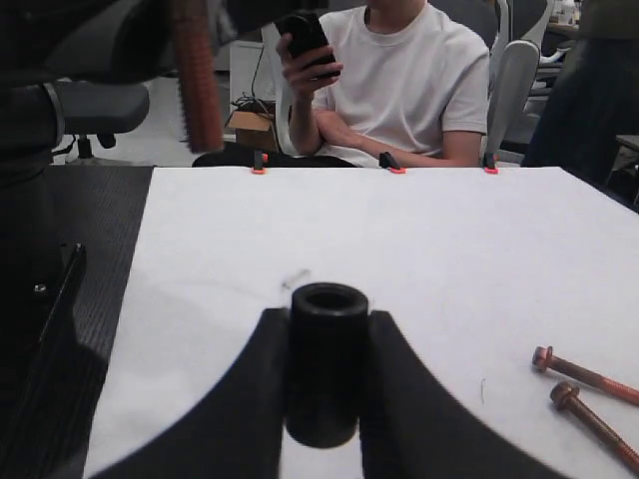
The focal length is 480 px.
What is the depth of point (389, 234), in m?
0.50
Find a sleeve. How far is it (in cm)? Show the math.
Position in the image: (326, 369)
Edges: (319, 448), (332, 282)
Apparent size = √((332 − 319)² + (448 − 282)²) = 167 px
Physical size ≈ 3.7 cm
Distance = focal length × physical size ÷ apparent size = 480 × 3.7 ÷ 167 = 10.6 cm
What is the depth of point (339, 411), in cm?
10.7
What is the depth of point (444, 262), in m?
0.46
